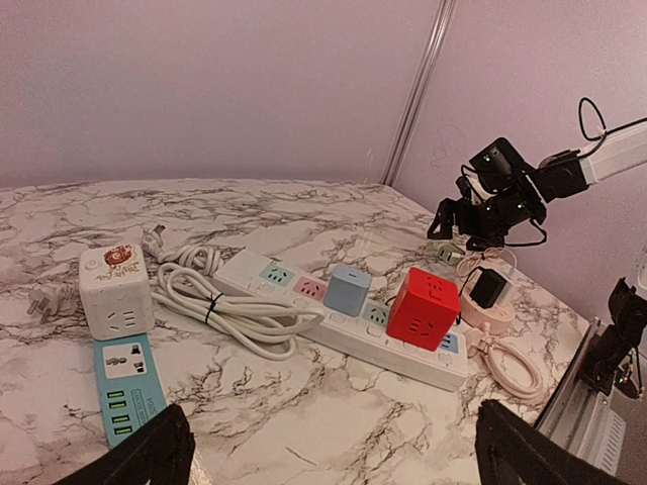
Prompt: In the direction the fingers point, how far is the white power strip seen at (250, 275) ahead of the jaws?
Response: 26.9 centimetres.

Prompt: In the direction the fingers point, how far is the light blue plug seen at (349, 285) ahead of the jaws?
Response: 23.8 centimetres.

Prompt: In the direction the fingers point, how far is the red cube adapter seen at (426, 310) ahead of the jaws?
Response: 21.0 centimetres.

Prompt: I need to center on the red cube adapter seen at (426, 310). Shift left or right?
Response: Right.

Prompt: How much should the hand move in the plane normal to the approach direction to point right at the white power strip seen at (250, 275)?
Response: 9.2 centimetres to the left / 9.7 centimetres down.

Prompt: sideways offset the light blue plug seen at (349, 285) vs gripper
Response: 1.8 centimetres to the right.

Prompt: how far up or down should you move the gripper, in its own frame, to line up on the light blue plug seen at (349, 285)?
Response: 9.1 centimetres down.

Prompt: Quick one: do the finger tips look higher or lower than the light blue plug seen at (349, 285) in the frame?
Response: Lower.

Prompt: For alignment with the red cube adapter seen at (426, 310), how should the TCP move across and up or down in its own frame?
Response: 9.4 centimetres to the right / 10.5 centimetres down.

